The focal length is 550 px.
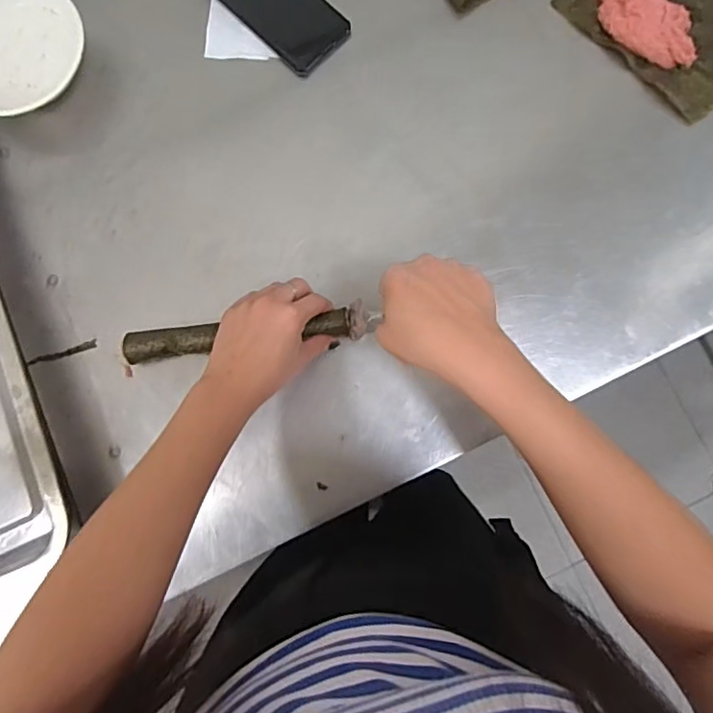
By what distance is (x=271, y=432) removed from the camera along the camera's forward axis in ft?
1.712

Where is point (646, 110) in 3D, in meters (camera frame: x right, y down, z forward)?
(0.286, -0.245, 0.509)

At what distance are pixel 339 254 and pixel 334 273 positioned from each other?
0.020 metres

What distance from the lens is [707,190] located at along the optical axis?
513 millimetres

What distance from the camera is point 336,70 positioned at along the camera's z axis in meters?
0.533

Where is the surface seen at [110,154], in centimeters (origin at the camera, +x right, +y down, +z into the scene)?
(-24.9, -20.8, 53.9)

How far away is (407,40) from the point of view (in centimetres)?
52.4

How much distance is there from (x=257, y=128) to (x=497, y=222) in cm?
26.1

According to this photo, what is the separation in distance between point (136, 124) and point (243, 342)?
284 millimetres

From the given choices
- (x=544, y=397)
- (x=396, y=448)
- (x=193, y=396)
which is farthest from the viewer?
(x=396, y=448)

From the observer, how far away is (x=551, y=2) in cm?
52.0

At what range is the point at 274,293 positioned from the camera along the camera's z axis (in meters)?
0.449

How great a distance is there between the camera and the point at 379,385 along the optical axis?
1.686 ft

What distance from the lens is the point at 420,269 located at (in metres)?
0.373

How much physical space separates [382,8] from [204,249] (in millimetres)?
310

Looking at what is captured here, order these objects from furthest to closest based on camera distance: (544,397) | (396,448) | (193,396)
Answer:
(396,448) > (193,396) > (544,397)

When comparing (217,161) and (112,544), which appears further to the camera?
(217,161)

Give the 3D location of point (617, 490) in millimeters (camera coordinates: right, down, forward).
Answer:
(146, 72, 315)

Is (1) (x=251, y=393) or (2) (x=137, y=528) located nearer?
(2) (x=137, y=528)

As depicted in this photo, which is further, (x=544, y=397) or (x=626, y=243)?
(x=626, y=243)

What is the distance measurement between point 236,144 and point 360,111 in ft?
0.428

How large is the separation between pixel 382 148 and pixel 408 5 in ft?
0.519

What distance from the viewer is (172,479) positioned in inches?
14.85
